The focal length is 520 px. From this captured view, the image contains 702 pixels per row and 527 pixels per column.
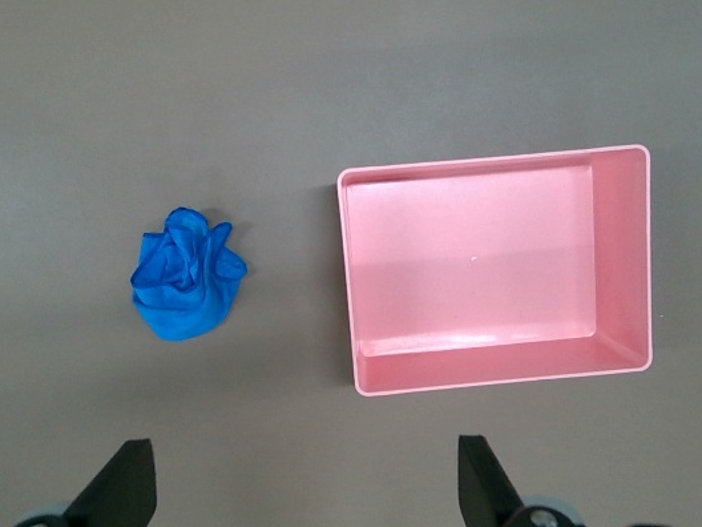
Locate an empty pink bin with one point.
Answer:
(358, 272)

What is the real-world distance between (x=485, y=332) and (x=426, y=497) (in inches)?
9.15

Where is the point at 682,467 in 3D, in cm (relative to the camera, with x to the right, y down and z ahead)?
(43.3, 26.7, 67.7)

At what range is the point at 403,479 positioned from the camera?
66.9 centimetres

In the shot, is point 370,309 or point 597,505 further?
point 597,505

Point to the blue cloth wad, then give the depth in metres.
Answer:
(185,274), 0.593 metres

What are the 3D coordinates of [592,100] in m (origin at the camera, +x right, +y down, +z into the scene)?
(0.283, -0.192, 0.605)

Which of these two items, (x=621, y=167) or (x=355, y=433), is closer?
(x=621, y=167)

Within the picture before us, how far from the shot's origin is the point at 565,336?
64.8 centimetres

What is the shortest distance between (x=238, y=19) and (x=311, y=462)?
54.8 cm

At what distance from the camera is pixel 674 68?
0.602 metres

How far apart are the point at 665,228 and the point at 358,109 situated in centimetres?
40.0

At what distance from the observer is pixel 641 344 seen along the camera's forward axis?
0.579 meters

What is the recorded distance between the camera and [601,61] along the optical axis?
599mm

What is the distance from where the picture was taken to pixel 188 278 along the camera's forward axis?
0.594 metres

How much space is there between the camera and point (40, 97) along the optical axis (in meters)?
0.588

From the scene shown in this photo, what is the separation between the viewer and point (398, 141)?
0.606 m

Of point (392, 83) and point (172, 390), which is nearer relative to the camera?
point (392, 83)

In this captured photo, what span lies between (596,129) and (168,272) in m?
0.533
